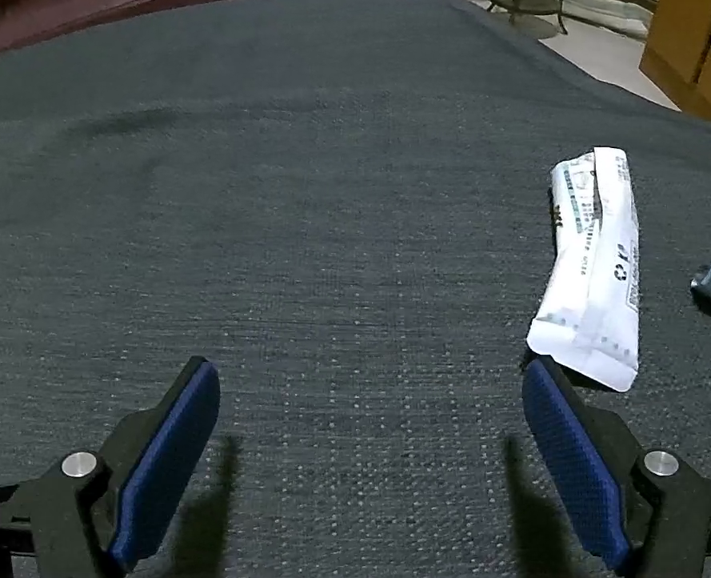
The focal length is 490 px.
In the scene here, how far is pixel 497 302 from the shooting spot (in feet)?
0.546

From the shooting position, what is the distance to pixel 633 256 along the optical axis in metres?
0.153

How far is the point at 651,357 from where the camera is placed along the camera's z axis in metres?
0.149

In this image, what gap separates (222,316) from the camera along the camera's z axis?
0.543 feet

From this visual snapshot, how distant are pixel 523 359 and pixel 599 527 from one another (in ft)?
0.291

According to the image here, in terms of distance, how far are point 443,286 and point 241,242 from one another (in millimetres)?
78

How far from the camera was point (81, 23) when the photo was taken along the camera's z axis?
1.128 m

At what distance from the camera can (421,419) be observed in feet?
0.464

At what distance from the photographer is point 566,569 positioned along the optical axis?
0.110 metres

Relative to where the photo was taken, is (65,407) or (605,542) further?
(65,407)

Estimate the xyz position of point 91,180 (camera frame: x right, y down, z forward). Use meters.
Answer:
(-0.130, -0.050, 0.213)

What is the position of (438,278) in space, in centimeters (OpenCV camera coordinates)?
(2.9, -0.3, 17.4)

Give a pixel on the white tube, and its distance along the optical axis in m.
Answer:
(593,273), 0.150 m

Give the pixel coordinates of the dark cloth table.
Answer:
(211,201)

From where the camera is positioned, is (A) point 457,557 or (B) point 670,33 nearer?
(A) point 457,557

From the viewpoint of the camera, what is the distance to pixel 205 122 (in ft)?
0.783

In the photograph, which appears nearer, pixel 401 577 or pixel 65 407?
pixel 401 577

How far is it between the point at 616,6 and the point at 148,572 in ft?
7.209

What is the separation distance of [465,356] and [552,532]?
63 millimetres
